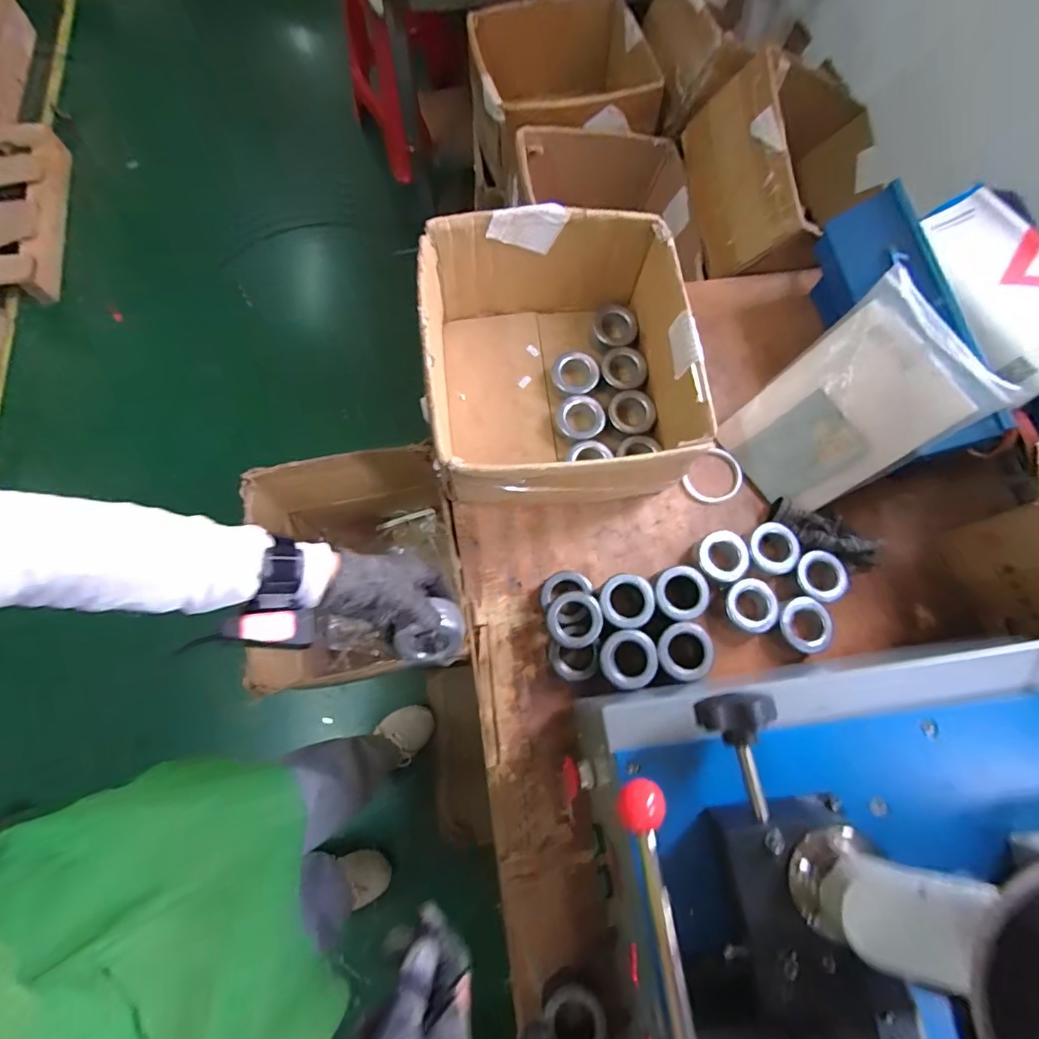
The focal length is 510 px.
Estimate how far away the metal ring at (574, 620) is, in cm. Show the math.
Opposite edges: (574, 591), (574, 649)
True span ≈ 7.3 cm
Span in pixels = 649 - 591 = 58 px
Depth = focal length * true span / span in pixels = 510 * 7.3 / 58 = 64.2 cm
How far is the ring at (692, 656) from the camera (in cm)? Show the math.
Opposite edges: (685, 622), (685, 683)
True span ≈ 7.4 cm
Span in pixels = 683 - 622 = 61 px
Depth = focal length * true span / span in pixels = 510 * 7.4 / 61 = 61.9 cm
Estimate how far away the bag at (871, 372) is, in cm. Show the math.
Opposite edges: (769, 501), (953, 330)
True span ≈ 32.7 cm
Span in pixels = sqrt((953 - 769)^2 + (501 - 330)^2) = 251 px
Depth = focal length * true span / span in pixels = 510 * 32.7 / 251 = 66.4 cm
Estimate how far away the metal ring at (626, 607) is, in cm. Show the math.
Opposite edges: (599, 601), (655, 601)
True span ≈ 7.0 cm
Span in pixels = 655 - 599 = 56 px
Depth = focal length * true span / span in pixels = 510 * 7.0 / 56 = 63.8 cm
